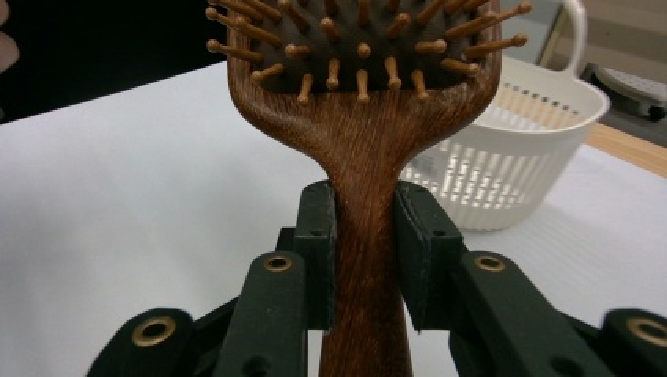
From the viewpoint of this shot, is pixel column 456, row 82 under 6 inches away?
Yep
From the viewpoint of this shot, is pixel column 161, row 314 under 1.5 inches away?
Nope
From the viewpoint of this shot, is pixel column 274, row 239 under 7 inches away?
Nope
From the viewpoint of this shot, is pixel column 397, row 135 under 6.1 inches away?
Yep
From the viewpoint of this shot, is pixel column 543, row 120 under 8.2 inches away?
Nope
